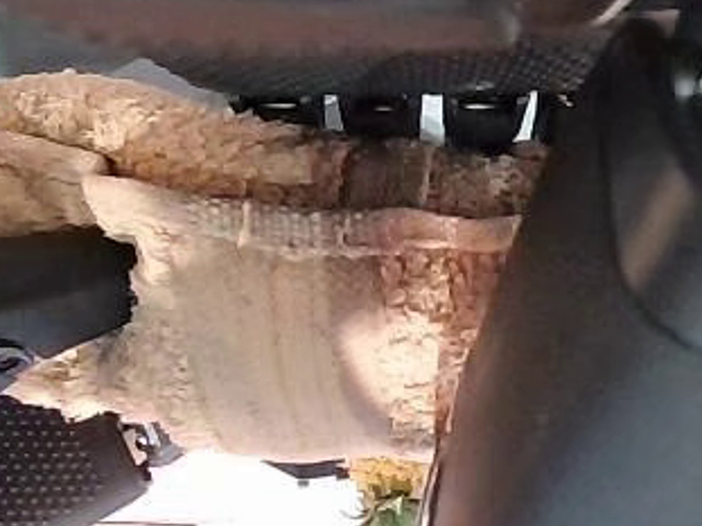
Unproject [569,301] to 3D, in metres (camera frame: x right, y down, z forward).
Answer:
(0.020, 0.004, 0.061)

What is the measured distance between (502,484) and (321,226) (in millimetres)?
49

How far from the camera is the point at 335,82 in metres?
0.088

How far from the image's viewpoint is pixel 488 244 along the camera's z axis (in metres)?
0.099

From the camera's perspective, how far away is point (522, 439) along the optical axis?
70 mm

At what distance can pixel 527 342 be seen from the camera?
67 mm

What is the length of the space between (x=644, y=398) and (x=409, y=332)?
5.2cm

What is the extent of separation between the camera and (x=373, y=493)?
64.1 centimetres

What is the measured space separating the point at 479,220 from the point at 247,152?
39 mm

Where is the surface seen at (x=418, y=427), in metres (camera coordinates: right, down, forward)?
(0.012, 0.028, 0.116)

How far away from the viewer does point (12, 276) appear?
129 millimetres

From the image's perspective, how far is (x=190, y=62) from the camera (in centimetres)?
7.6

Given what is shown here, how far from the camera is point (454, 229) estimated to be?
100 millimetres

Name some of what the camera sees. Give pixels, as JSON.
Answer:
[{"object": "cloth", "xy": [249, 308]}]

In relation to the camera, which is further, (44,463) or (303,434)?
(44,463)

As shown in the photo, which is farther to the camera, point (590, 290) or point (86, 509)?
point (86, 509)

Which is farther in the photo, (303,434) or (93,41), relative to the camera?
(303,434)

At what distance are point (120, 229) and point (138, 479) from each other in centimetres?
12.4
